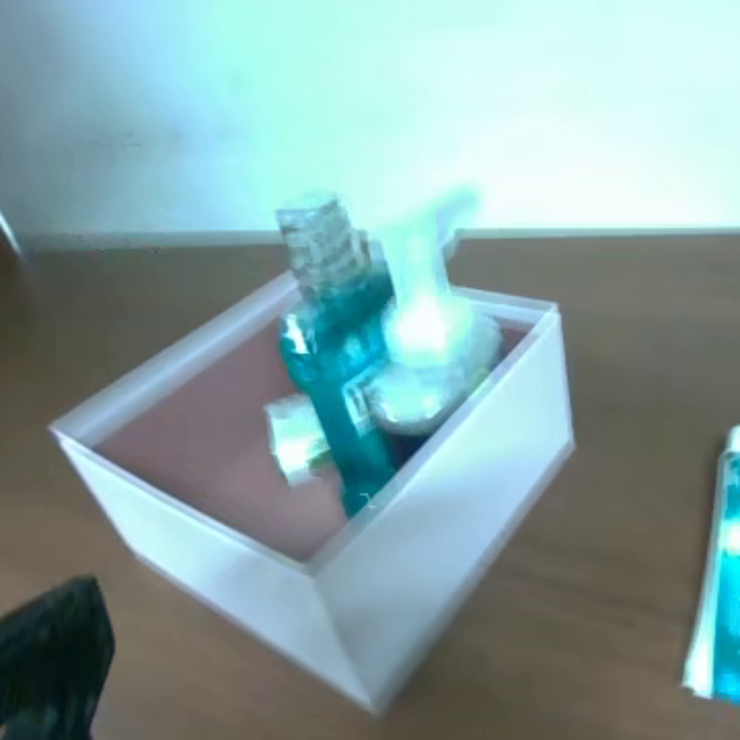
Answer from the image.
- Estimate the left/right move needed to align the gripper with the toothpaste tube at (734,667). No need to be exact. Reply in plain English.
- Measured left/right from the fingertips, the toothpaste tube at (734,667) sits 118 millimetres right.
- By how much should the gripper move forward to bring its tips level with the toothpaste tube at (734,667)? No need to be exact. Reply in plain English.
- For the fingertips to be even with the toothpaste tube at (734,667), the arm must advance 116 millimetres.
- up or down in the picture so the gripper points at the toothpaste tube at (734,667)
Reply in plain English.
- From the wrist cam's viewpoint, getting the tool on the toothpaste tube at (734,667) means going down.
